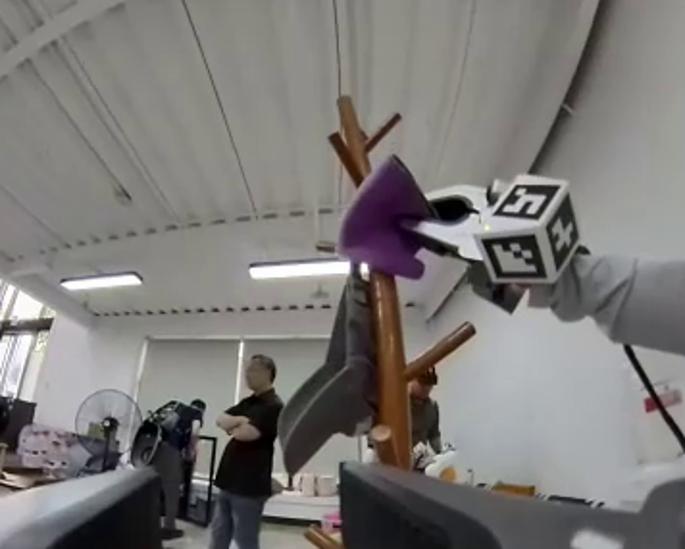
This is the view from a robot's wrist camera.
### Need depth of pixel (210,409) from the camera. [metres] A rough figure will do. Format: JSON
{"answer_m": 3.3}

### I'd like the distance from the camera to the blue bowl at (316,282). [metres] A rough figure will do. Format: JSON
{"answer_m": null}

### Can you tell me which is farther away, the cloth at (387,218) or pixel (166,110)? Format: JSON
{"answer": "pixel (166,110)"}

